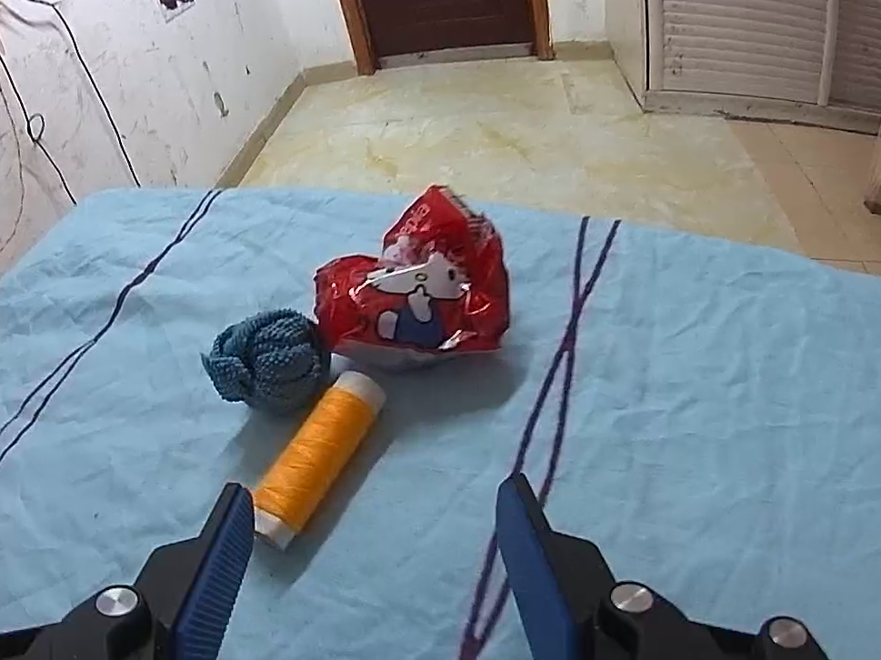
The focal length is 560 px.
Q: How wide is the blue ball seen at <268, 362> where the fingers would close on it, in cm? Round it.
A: 4 cm
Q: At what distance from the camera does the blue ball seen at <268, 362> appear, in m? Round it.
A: 0.17 m
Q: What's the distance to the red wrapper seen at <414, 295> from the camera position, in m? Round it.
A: 0.17 m
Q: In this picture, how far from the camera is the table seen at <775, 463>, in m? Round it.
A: 0.13 m
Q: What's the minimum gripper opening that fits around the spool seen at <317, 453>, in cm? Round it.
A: 2 cm
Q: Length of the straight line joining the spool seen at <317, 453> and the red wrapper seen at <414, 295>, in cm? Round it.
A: 6 cm
